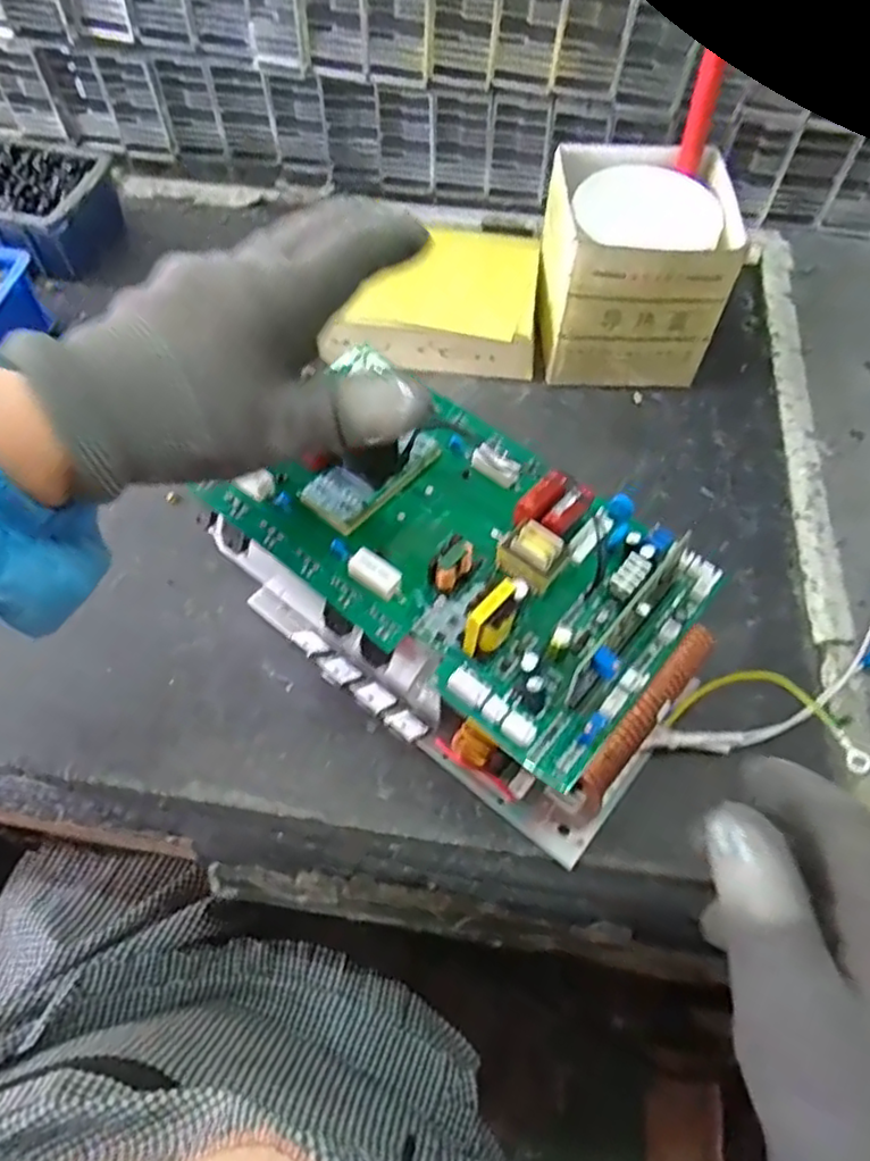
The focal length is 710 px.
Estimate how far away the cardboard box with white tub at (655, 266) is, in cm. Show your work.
Edges: (643, 146), (643, 388)
Physical span ≈ 16.7 cm
Span in pixels = 388 - 146 = 242 px
Distance = focal length · physical span / span in pixels = 710 · 16.7 / 242 = 49.0 cm
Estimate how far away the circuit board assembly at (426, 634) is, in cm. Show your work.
Edges: (197, 487), (611, 815)
Physical span ≈ 26.1 cm
Span in pixels = √((611 - 197)² + (815 - 487)²) = 528 px
Distance = focal length · physical span / span in pixels = 710 · 26.1 / 528 = 35.1 cm
